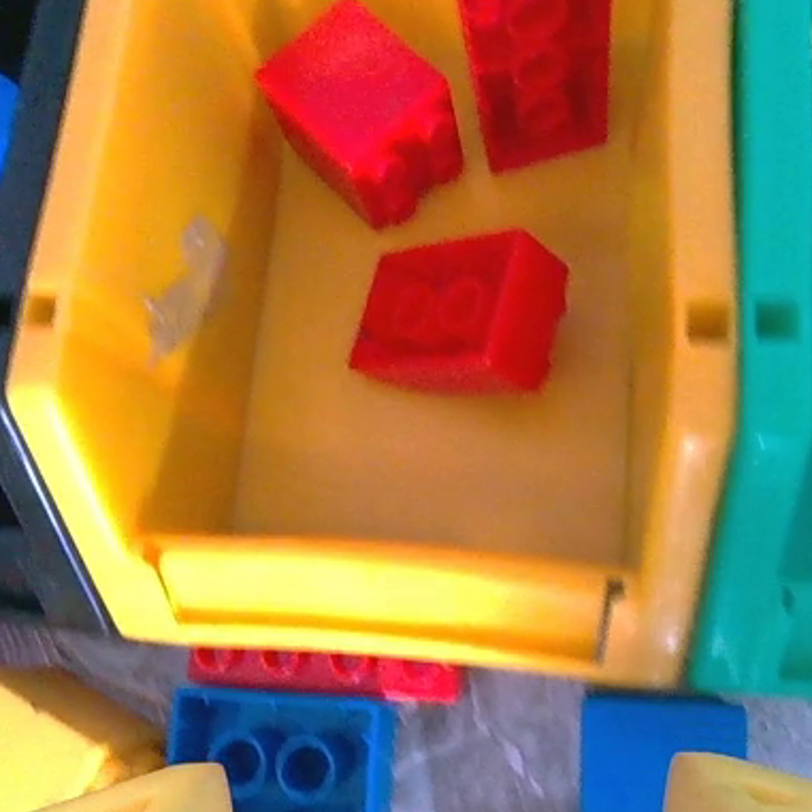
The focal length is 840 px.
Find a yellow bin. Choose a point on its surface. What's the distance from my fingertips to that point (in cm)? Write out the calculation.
Where the fingertips would meet: pixel (449, 799), depth ≈ 9.3 cm
Yellow bin: pixel (254, 495), depth ≈ 21.4 cm
Ahead = object depth − fingertip depth = 21.4 − 9.3 = 12.1 cm
Right of the fingertips ≈ -4.9 cm
Down from the fingertips ≈ -3.3 cm
Straight-line distance = √(ahead² + right² + down²) = √(12.1² + (-4.9)² + (-3.3)²) = 13.5 cm
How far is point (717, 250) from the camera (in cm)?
13.0
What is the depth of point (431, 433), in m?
0.210
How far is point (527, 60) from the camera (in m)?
0.186
